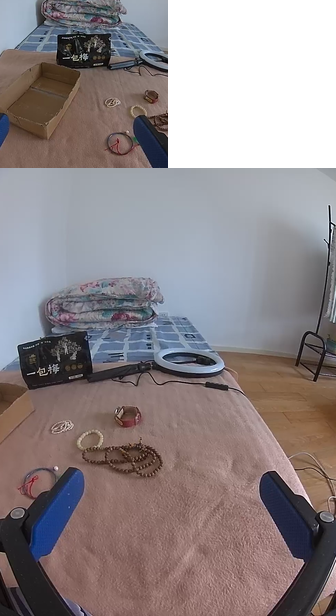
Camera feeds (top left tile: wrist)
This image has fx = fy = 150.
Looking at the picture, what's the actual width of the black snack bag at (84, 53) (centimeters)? roughly 14.9cm
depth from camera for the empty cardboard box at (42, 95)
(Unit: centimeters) roughly 48.4cm
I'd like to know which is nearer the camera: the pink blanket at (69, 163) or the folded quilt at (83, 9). the pink blanket
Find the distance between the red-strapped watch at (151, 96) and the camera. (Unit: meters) roughly 0.497m
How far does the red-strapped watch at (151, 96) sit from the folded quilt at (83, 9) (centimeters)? roughly 98.1cm
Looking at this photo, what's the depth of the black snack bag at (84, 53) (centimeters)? roughly 63.5cm
